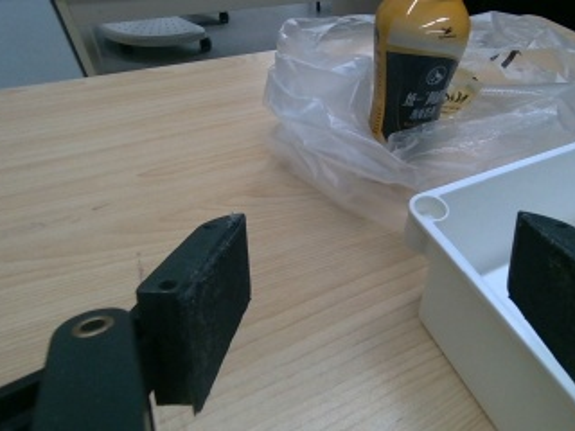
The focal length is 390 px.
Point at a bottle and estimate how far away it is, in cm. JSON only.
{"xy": [419, 26], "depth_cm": 22.1}
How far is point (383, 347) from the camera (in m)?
0.22
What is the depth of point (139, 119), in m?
0.36
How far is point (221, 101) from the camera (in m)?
0.39
